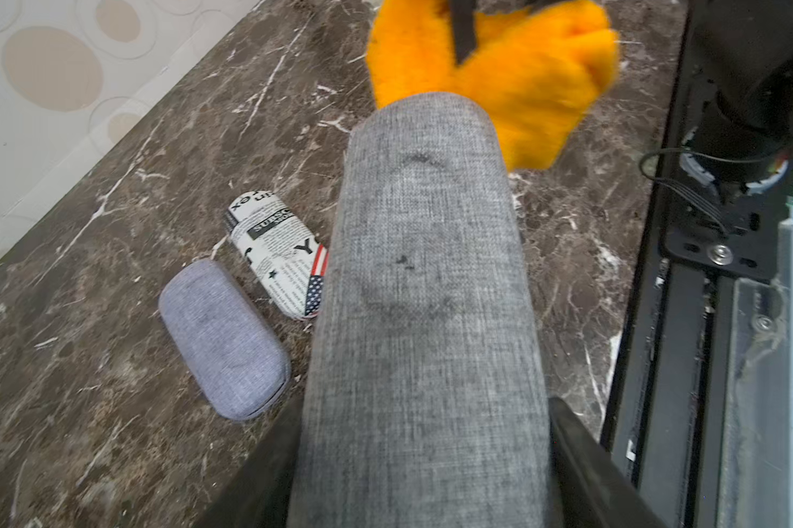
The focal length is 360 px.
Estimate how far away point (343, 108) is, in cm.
47.3
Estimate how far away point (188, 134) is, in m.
0.521
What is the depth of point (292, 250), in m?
0.329
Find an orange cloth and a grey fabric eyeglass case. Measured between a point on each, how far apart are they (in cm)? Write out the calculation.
Orange cloth: pixel (541, 68), depth ~ 15.0 cm
Grey fabric eyeglass case: pixel (236, 357), depth ~ 28.5 cm
Difference across the image ~ 25.5 cm
Depth difference = 28.5 - 15.0 = 13.5 cm
Distance = sqrt(difference across the image**2 + depth difference**2) = sqrt(25.5**2 + 13.5**2) = 28.9 cm
